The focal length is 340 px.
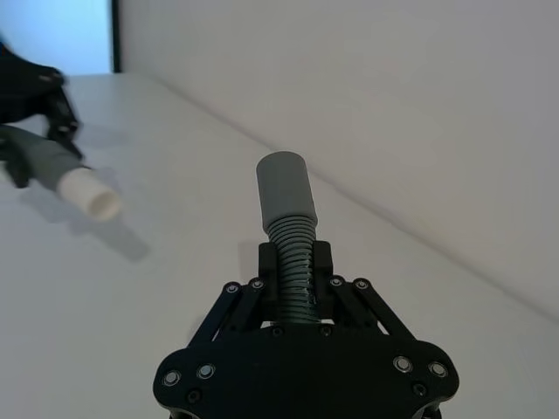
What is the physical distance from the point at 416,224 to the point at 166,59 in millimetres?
536

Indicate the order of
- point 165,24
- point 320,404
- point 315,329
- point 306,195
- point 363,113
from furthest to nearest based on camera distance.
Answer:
point 165,24, point 363,113, point 306,195, point 315,329, point 320,404

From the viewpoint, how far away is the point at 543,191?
0.302 m

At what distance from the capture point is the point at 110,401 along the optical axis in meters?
0.209

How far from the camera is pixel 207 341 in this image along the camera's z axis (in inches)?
4.77

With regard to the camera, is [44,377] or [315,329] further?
[44,377]

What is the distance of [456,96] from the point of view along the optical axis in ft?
1.042

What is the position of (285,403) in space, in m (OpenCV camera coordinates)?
(0.001, 0.052, 0.092)

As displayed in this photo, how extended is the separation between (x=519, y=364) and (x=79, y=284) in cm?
36.4

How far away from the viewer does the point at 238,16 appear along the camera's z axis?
458 mm

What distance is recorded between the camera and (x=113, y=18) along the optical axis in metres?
0.777

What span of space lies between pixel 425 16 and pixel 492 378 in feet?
1.035

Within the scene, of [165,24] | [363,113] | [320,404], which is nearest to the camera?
[320,404]

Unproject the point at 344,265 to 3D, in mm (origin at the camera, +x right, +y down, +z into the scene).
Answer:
(62, 55, 334)

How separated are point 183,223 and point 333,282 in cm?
22.2

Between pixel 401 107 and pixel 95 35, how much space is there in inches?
30.06

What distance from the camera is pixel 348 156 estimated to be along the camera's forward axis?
0.427 meters

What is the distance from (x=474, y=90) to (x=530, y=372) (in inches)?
9.61

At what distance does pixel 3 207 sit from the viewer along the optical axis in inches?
12.42

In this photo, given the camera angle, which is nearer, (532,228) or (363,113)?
(532,228)

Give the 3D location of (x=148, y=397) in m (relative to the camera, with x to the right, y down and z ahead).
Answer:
(-0.084, 0.119, 0.215)

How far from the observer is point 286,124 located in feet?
1.576

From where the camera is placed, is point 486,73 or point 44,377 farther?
point 486,73
